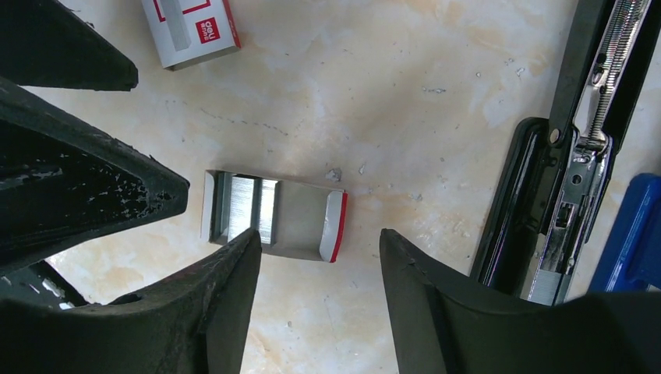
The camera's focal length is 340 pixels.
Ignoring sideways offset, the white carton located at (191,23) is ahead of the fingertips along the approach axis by 3.2 inches.
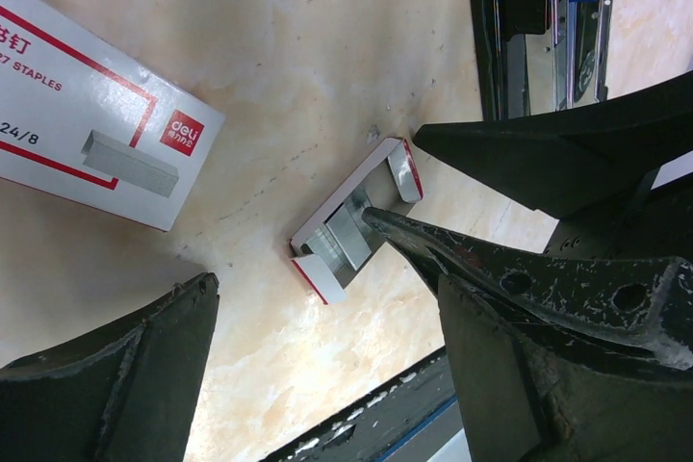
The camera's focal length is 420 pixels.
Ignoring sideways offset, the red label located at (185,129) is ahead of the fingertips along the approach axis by 0.6 inches.
